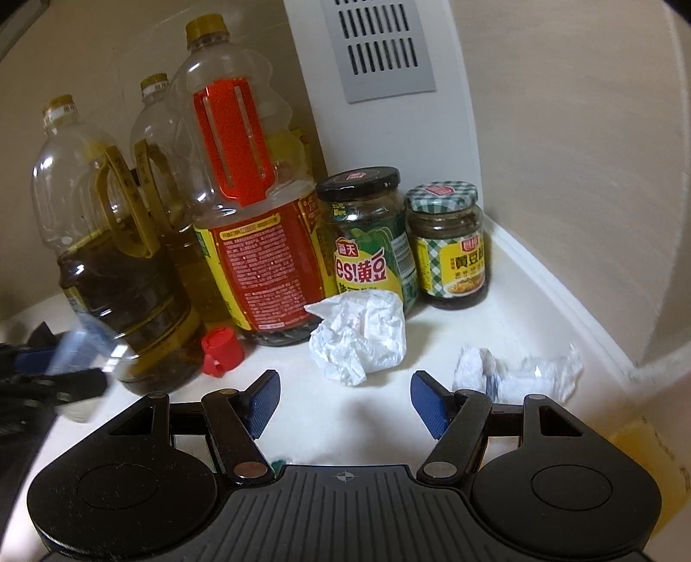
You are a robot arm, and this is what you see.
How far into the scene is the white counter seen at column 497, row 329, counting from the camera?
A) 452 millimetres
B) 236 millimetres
B
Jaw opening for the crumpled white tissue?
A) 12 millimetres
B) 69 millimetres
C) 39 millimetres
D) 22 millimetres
B
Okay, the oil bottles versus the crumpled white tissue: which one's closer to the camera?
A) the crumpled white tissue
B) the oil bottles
A
